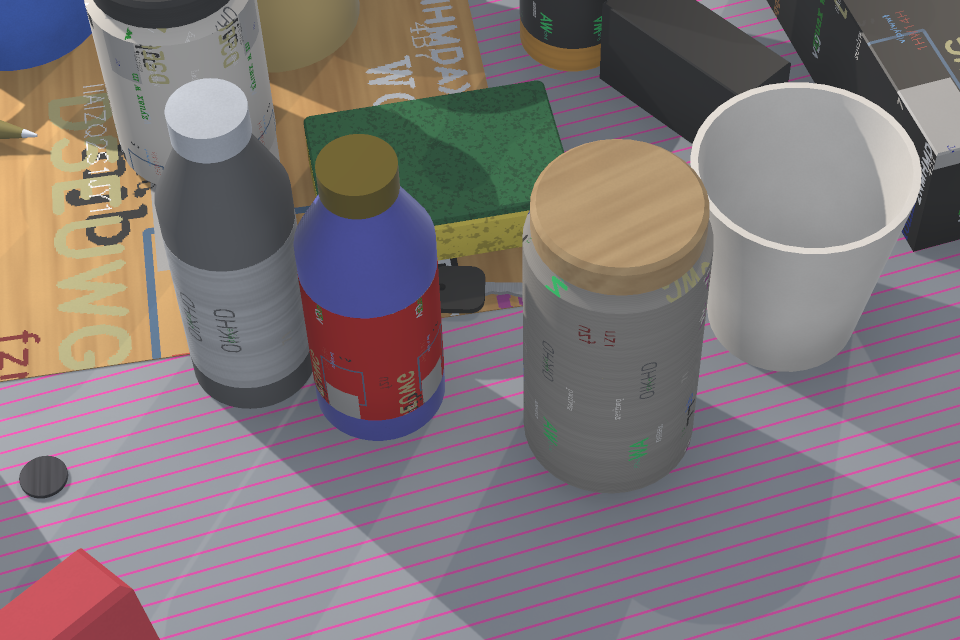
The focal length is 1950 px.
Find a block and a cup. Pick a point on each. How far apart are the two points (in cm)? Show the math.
Block: pixel (681, 60), depth ≈ 86.0 cm
Cup: pixel (803, 197), depth ≈ 82.3 cm
Offset across the image ≈ 7.9 cm
Depth offset = 86.0 - 82.3 = 3.7 cm
Straight-line distance = sqrt(offset across the image^2 + depth offset^2) = sqrt(7.9^2 + 3.7^2) = 8.7 cm
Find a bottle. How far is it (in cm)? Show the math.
Position in the image: (231, 249)
Edge pixels: (167, 257), (295, 229)
Span in pixels = sqrt((295 - 167)^2 + (257 - 229)^2) = 131 px
True span ≈ 5.0 cm
Distance from the camera = focal length * true span / span in pixels = 1950 * 5.0 / 131 = 74.4 cm
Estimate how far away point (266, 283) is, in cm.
74.9
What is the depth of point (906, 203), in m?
0.74
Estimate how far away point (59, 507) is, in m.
0.78
